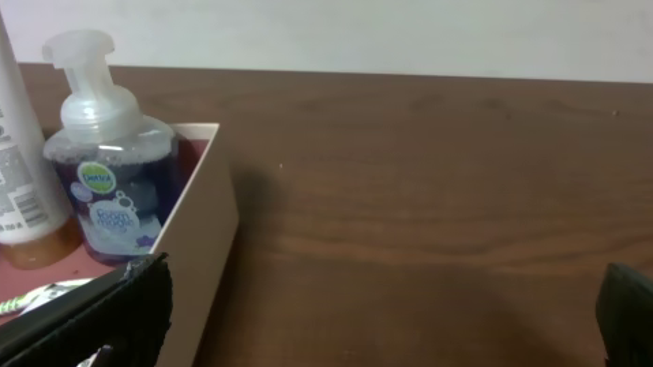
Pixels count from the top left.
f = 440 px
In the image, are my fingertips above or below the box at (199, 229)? Below.
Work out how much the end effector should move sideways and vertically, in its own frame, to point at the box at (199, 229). 109 mm to the left / 91 mm down.
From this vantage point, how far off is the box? 265 mm.
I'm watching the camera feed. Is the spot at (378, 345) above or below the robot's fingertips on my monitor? Below.
